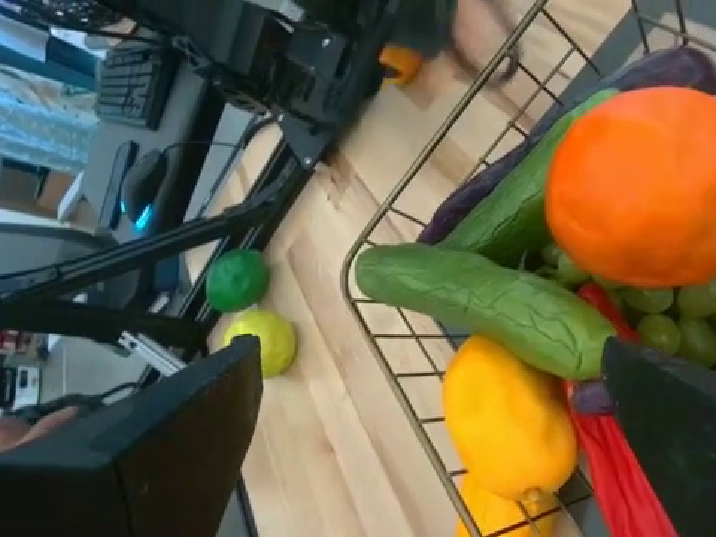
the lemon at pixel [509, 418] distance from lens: 19.2 centimeters
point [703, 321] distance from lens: 19.3 centimeters
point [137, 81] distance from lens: 90.5 centimeters
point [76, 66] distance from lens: 517.2 centimeters
